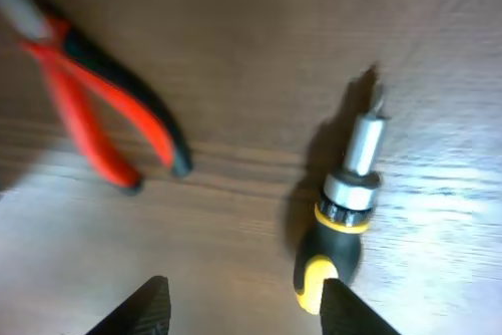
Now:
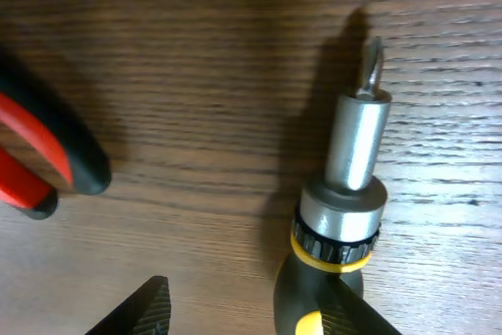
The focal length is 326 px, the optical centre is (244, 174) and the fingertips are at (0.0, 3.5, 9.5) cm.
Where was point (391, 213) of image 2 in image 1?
[392, 200]
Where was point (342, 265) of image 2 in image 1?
[349, 227]
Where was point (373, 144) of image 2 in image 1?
[376, 147]
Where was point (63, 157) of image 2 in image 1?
[170, 150]
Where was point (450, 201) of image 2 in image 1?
[432, 192]
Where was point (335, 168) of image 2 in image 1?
[349, 160]
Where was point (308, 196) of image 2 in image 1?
[331, 177]
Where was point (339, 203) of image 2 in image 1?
[350, 181]
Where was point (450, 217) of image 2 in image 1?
[432, 204]
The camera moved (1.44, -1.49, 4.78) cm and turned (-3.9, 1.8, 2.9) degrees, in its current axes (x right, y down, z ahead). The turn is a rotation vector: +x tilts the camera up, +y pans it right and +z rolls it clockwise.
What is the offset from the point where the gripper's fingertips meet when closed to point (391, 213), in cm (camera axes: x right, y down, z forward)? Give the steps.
Match in image 1: (392, 200)
Lens distortion: small
Without the rotation = (392, 200) rotated by (3.9, -1.8, -2.9) degrees = (380, 170)
Shift in y = 170 - 213 = -43 px
Pixels from centre = 170 - 174 = -4 px
Depth = (focal length * move down - pixels from centre * move ahead) / shift = (326 * (-1.49) - (-4) * 4.78) / (-43) = (-485.74 - (-19.12)) / (-43) = -466.62 / (-43) = 10.9 cm
Right of the camera = (x - centre x) * depth / focal length = (391 - 244) * 10.9 / 326 = 4.9 cm
Down from the camera = (y - centre y) * depth / focal length = (213 - 174) * 10.9 / 326 = 1.3 cm
Offset = (right, down, depth) - fingertips = (4.9, 1.3, 10.9) - (0.0, 3.5, 9.5) = (4.9, -2.2, 1.4) cm
Would the fingertips close on that exact spot? no
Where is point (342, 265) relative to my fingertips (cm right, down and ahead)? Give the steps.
Match in image 1: (349, 227)
Lens distortion: small
Without the rotation = (349, 227) rotated by (3.9, -1.8, -2.9) degrees = (339, 199)
Shift in y = 199 - 265 = -66 px
Pixels from centre = 199 - 174 = 25 px
Depth = (focal length * move down - pixels from centre * move ahead) / shift = (326 * (-1.49) - 25 * 4.78) / (-66) = (-485.74 - 119.5) / (-66) = -605.24 / (-66) = 9.2 cm
Right of the camera = (x - centre x) * depth / focal length = (342 - 244) * 9.2 / 326 = 2.8 cm
Down from the camera = (y - centre y) * depth / focal length = (265 - 174) * 9.2 / 326 = 2.6 cm
Offset = (right, down, depth) - fingertips = (2.8, 2.6, 9.2) - (0.0, 3.5, 9.5) = (2.8, -0.9, -0.3) cm
Would the fingertips close on that exact spot? maybe
